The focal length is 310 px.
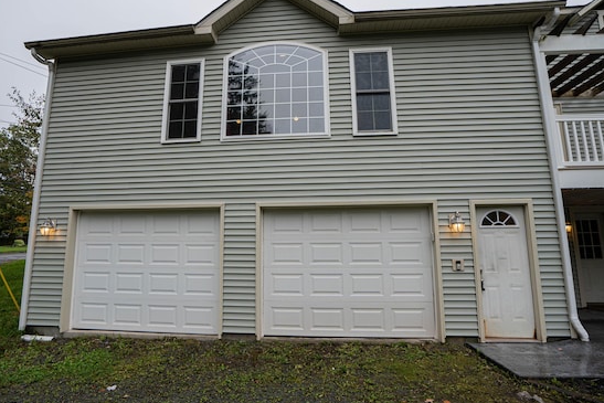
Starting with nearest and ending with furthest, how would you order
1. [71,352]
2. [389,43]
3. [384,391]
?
[384,391]
[71,352]
[389,43]

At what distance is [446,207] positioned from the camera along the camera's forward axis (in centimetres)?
543

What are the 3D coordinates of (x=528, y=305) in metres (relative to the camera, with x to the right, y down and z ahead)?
(3.62, 1.66, 5.23)

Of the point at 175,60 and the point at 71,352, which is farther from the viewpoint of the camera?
the point at 175,60

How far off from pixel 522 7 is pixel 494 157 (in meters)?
2.59

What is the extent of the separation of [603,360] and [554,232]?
1.92 m

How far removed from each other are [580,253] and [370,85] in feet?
21.8

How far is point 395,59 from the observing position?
586 centimetres

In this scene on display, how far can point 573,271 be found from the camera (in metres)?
7.70

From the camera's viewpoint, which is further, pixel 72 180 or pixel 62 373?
pixel 72 180

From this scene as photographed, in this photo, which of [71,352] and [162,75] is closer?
[71,352]

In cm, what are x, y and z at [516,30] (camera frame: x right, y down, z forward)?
(388, -312, 580)

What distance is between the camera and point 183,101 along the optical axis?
6.07 meters

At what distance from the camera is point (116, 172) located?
5.89 meters

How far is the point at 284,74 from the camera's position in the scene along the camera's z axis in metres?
6.01

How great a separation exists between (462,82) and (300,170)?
131 inches

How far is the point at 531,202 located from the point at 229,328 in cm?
550

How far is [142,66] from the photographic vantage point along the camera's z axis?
620 cm

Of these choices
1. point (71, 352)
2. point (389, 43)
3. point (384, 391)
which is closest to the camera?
point (384, 391)

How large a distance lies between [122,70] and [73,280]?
4254 mm

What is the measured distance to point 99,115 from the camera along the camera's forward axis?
613 centimetres

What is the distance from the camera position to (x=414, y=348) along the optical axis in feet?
16.3

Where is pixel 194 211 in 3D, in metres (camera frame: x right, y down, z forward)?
(-2.01, 0.18, 5.81)
